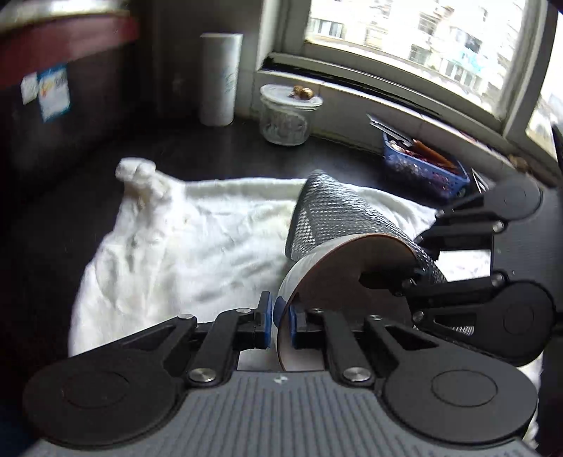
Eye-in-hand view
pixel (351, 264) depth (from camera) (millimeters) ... 166
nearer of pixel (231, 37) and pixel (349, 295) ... pixel (349, 295)
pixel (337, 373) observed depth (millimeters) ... 61
